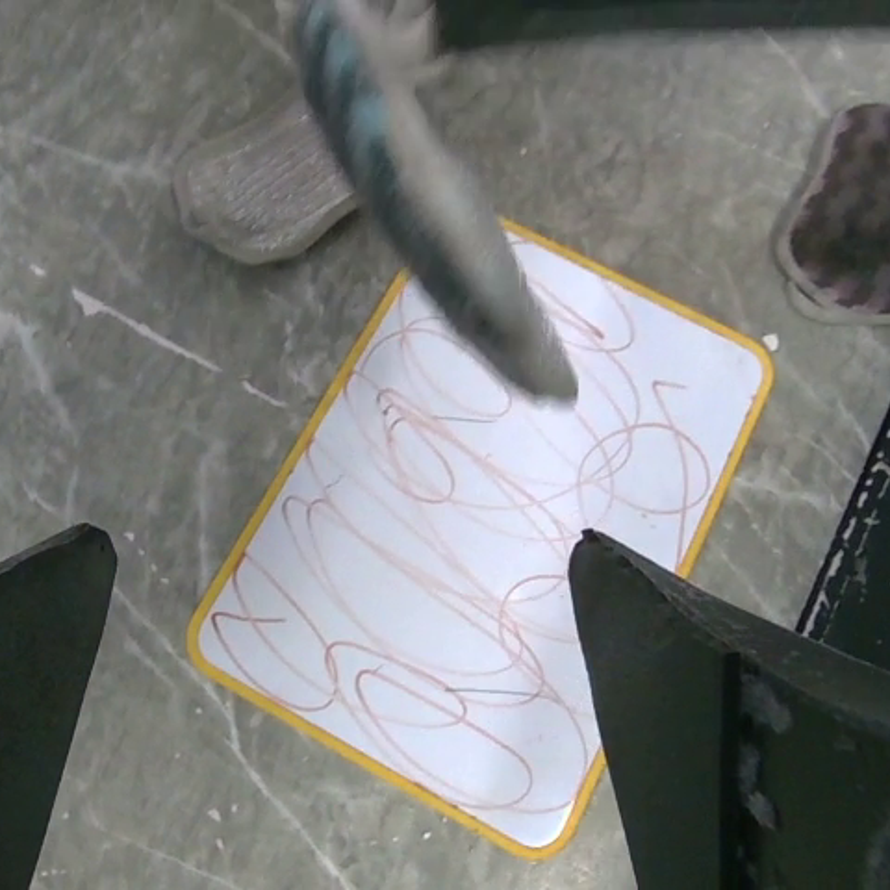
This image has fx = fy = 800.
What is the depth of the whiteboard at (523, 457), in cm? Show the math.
Actual size ≈ 29.8 cm
Edges: (362, 765), (618, 277)
Apparent size = √((618 - 362)² + (765 - 277)²) = 551 px
Distance from the camera = focal length · actual size / apparent size = 800 · 29.8 / 551 = 43.3 cm
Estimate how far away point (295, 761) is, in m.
0.391
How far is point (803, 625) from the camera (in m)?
0.411
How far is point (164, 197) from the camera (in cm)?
47.3
